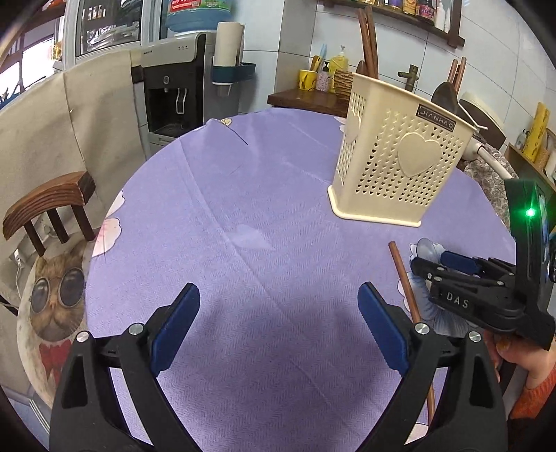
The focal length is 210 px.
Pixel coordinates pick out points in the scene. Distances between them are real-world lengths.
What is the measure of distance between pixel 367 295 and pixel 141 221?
0.746 feet

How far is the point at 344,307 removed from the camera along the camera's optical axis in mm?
163

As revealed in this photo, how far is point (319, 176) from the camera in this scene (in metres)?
0.297

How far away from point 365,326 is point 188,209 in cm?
21.1

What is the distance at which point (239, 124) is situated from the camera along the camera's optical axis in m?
0.407

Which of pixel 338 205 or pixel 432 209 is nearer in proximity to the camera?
pixel 338 205

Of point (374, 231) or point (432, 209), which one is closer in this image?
point (374, 231)

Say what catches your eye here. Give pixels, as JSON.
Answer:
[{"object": "spoon", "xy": [445, 97]}]

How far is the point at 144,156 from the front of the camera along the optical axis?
825mm

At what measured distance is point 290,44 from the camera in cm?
66.6

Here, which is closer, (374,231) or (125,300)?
(125,300)

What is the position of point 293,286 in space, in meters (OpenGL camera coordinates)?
(0.013, -0.051, -0.173)

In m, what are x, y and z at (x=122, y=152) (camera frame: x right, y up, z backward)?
(-0.666, 0.311, -0.700)

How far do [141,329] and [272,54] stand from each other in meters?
0.915

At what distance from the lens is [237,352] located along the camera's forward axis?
130 millimetres

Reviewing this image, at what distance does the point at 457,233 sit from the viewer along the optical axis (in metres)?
0.244

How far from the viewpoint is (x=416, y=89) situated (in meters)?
0.768

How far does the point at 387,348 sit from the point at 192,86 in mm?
791
